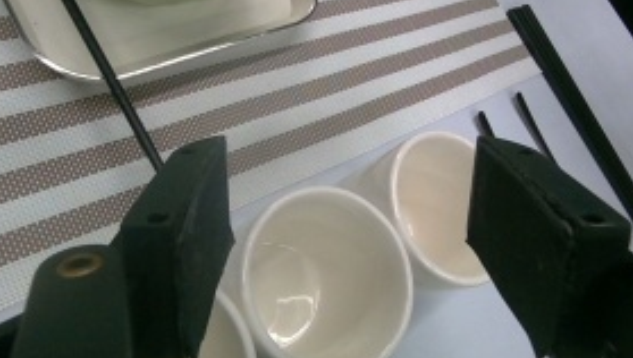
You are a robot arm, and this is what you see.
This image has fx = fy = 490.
Which one's further back, point x=425, y=227 or point x=44, y=1?
=> point x=425, y=227
what is distance of point x=323, y=234 to the camera
Give it in centimetres.
=> 20.5
In this picture, how far from the camera is point x=373, y=91? Give it in centimetres.
=> 28.6
